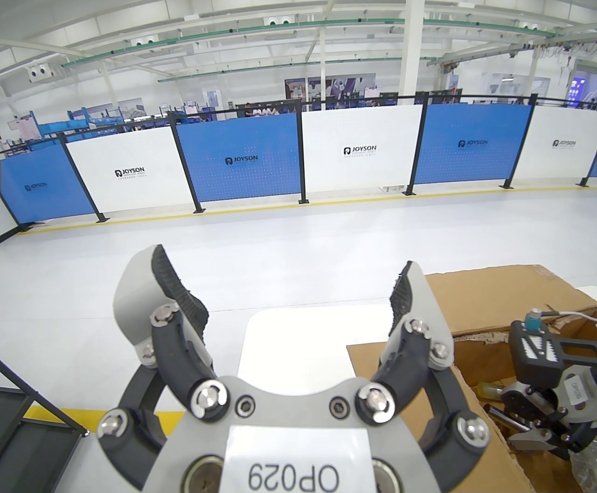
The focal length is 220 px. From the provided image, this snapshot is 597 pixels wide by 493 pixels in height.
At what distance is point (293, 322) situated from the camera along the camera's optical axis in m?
0.54

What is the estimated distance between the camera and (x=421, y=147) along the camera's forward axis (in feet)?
8.82

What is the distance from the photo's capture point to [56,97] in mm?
7708

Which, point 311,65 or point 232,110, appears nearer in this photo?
point 232,110

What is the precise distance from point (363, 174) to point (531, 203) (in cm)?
219.5

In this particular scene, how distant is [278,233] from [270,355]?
1.88 meters

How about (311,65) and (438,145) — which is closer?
(438,145)

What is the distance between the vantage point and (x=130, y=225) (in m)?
2.72

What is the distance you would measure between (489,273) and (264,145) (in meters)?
2.69

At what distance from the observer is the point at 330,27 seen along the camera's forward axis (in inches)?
270.98

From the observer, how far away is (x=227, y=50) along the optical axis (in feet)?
25.14

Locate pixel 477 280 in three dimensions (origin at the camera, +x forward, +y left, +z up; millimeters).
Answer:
(364, -318, -47)

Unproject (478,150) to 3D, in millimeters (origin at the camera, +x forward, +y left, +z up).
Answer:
(2712, -2416, 1308)

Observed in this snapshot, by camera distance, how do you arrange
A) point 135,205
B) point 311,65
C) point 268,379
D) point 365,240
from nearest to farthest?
point 268,379 < point 365,240 < point 135,205 < point 311,65

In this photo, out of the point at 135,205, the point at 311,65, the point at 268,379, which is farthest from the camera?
the point at 311,65

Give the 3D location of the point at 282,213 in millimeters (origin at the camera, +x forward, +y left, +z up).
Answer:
(2735, 82, 482)

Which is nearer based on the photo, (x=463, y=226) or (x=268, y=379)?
(x=268, y=379)

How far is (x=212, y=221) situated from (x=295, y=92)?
8.42 metres

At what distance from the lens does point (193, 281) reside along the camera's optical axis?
172.1cm

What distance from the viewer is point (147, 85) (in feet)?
26.38

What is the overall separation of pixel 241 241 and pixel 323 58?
866.1cm

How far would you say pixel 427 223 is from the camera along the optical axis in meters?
2.30

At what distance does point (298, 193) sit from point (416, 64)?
199.7 cm
